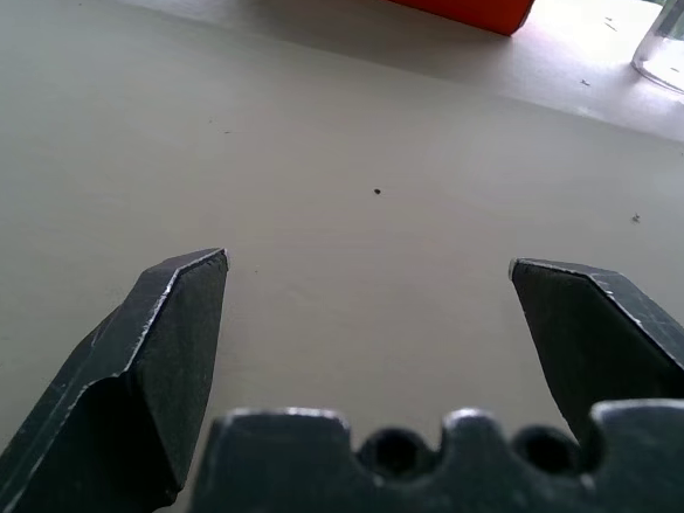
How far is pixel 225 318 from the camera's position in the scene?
10.8 cm

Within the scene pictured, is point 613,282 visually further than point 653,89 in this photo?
No

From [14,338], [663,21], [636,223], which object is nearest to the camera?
[14,338]

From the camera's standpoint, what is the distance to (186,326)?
0.074m

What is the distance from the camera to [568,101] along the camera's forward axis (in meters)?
0.266

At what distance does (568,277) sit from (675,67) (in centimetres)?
32.6

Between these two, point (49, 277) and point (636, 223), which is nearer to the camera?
point (49, 277)

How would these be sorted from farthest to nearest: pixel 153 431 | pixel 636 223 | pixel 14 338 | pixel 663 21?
1. pixel 663 21
2. pixel 636 223
3. pixel 14 338
4. pixel 153 431

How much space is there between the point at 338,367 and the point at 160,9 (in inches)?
8.47

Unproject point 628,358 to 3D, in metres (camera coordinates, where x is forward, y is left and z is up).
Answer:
(0.066, -0.041, -0.015)

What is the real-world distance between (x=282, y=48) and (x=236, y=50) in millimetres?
24

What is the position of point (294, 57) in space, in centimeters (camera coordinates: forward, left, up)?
(22.4, 2.3, 9.8)

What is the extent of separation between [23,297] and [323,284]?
70 mm

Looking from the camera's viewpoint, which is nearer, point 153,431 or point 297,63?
point 153,431

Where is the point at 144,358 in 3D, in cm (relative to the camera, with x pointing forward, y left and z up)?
(6.1, 2.6, -1.3)

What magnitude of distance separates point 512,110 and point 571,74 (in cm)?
9.9

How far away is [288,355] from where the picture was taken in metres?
0.105

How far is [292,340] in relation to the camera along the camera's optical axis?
0.355 ft

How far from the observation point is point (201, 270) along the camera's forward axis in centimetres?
8.4

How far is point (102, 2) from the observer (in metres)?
0.223

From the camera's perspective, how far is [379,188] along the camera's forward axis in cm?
16.4

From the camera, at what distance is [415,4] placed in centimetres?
31.5
